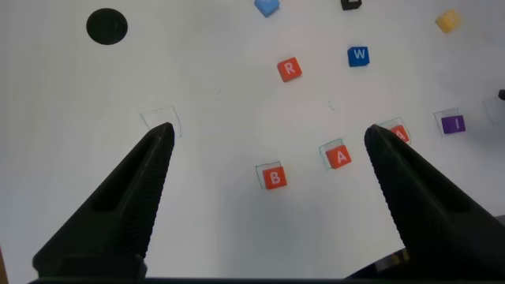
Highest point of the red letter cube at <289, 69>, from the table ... 0.7 inches
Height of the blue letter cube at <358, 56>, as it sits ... 0.6 inches
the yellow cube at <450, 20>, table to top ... 0.7 inches
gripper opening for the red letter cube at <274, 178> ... 1.2 inches
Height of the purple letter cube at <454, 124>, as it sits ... 0.6 inches
